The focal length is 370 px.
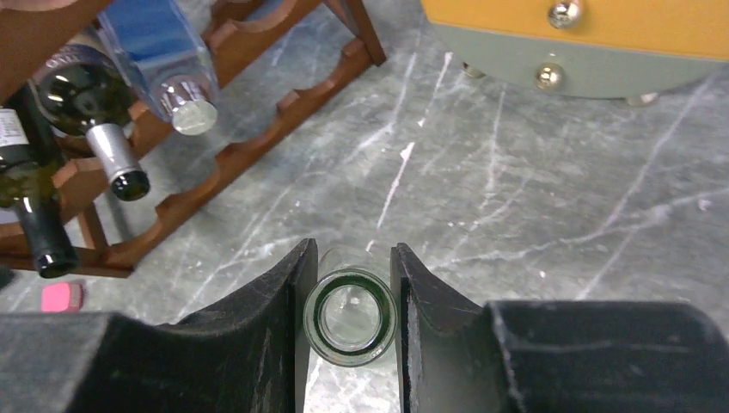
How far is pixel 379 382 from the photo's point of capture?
348 millimetres

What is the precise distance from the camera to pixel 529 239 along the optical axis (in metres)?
0.341

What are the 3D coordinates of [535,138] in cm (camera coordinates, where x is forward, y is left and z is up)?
(36.4, -16.0, 6.4)

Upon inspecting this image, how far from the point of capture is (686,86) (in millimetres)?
334

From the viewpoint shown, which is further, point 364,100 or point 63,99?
point 364,100

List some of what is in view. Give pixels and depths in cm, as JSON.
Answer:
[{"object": "wine rack", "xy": [258, 144], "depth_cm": 43.9}, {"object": "wine bottle", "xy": [348, 318], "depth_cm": 12.3}]

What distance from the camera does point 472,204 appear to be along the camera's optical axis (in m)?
0.366

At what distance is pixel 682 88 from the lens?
1.099 ft

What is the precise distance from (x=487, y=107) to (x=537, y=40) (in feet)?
0.334

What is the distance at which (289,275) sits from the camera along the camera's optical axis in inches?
4.10

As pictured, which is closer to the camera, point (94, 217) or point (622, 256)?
point (622, 256)

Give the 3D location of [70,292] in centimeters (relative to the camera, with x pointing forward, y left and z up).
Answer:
(48.1, 39.1, -11.5)

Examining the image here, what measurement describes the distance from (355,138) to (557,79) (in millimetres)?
211

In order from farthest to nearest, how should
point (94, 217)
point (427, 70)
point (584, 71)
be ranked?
point (94, 217) → point (427, 70) → point (584, 71)

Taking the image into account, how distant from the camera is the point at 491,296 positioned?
0.339 metres

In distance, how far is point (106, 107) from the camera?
33.7 centimetres

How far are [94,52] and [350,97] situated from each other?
0.254 metres

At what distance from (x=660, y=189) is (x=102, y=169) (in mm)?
500
